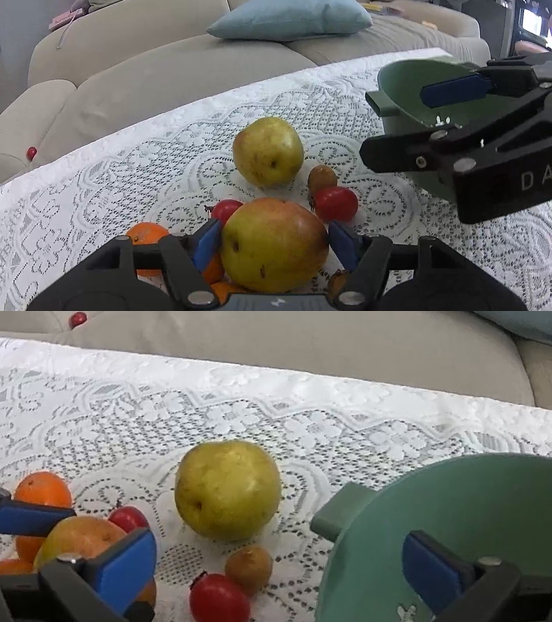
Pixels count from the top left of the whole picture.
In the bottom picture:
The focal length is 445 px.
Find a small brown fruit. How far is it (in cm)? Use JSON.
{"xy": [250, 566], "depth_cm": 23.2}
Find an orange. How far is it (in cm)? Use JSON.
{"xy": [42, 490], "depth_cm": 26.7}
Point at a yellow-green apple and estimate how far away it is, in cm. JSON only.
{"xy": [228, 490], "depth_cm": 24.7}
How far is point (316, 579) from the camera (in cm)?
25.1
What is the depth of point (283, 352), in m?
0.542
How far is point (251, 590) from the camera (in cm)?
23.0
